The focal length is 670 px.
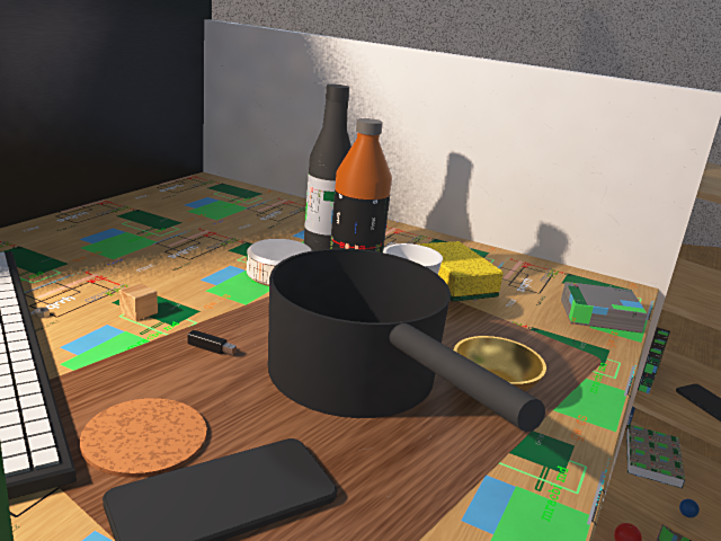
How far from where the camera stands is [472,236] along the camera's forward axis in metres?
1.05

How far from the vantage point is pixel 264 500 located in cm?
47.7

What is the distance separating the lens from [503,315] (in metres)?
0.82

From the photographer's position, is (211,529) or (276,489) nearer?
(211,529)

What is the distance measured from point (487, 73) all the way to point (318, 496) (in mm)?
690

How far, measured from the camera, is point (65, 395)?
582 mm

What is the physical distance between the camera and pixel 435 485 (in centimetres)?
52.2

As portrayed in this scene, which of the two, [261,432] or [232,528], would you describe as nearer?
[232,528]

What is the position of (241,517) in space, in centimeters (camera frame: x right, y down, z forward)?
(-8.1, 16.9, 46.0)

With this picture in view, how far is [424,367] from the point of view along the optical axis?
0.60m

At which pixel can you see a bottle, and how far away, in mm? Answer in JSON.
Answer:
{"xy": [362, 193], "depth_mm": 773}

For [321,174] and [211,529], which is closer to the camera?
[211,529]

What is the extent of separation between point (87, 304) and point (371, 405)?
35.3 centimetres

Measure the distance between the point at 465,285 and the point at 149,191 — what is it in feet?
1.93

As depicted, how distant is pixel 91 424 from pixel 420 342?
0.27 metres

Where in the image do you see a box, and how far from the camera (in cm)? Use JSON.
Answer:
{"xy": [603, 307], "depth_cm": 80.2}

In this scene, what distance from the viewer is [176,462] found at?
0.51 metres

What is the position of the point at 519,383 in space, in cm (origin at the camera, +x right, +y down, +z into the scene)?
(14.7, 10.4, 61.8)

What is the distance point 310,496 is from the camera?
0.48 m

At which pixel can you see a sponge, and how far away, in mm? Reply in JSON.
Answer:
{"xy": [466, 272], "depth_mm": 838}
